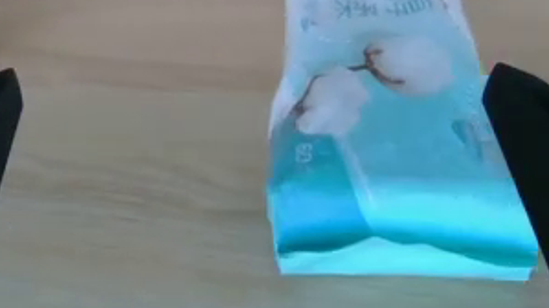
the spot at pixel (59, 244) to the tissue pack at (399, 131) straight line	7.7 in.
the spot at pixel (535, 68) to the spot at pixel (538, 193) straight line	12.7 in.
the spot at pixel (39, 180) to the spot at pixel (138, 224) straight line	3.4 in.
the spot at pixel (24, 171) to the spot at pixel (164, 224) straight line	4.6 in.
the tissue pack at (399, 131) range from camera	10.6 in.
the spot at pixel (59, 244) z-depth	13.1 in.
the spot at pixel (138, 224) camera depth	13.2 in.
